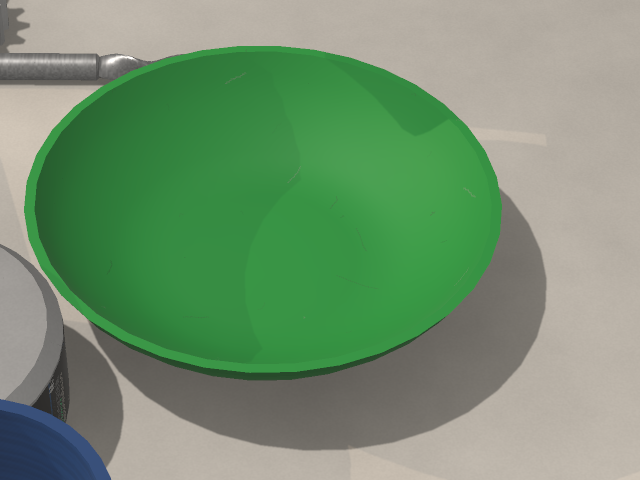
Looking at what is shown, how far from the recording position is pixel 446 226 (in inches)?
20.93

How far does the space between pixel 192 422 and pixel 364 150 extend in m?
0.11

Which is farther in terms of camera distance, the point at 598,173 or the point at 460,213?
the point at 598,173

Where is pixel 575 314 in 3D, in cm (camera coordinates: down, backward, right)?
(2.2, -52.8, 7.6)

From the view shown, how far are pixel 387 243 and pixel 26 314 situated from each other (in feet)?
0.40

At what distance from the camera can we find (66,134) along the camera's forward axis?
1.754ft

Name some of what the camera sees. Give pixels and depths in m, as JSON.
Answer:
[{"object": "bowl", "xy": [263, 211], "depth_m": 0.549}]

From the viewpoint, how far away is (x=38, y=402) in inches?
18.09

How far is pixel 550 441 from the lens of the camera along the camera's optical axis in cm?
49.3

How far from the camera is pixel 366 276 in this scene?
20.90 inches

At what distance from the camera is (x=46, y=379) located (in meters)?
0.46

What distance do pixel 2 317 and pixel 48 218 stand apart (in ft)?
0.17

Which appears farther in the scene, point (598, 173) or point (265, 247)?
point (598, 173)

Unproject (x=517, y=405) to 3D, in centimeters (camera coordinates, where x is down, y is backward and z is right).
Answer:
(4.7, -50.2, 5.6)

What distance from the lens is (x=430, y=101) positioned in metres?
0.55

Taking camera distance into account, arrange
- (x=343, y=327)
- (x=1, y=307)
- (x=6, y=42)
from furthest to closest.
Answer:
(x=6, y=42)
(x=343, y=327)
(x=1, y=307)

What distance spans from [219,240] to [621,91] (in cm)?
15.6

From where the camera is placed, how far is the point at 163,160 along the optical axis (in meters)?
0.56
